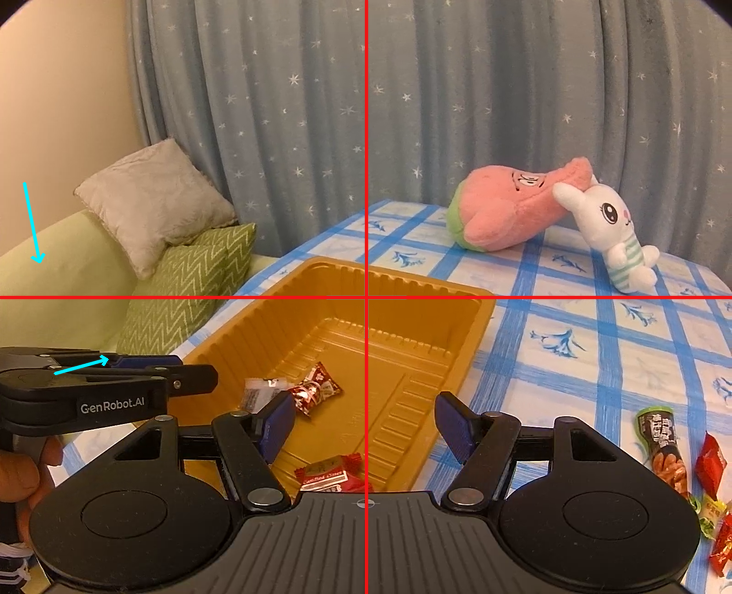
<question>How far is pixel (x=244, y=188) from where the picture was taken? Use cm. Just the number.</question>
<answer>103.4</answer>
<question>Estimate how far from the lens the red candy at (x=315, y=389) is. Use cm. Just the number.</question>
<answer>29.3</answer>
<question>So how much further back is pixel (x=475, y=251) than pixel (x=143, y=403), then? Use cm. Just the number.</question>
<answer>39.5</answer>
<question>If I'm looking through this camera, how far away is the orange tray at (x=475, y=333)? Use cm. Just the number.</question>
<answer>26.7</answer>
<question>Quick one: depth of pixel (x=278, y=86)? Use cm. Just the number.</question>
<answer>73.0</answer>
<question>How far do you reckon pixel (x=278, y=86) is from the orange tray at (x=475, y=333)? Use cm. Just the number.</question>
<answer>83.4</answer>
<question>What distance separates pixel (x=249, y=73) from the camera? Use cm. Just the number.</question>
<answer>80.2</answer>
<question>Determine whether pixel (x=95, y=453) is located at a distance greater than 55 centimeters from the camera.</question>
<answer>nope</answer>
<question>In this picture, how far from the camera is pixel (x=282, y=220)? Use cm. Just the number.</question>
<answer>109.2</answer>
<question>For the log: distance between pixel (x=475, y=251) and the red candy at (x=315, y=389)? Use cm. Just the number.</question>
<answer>35.7</answer>
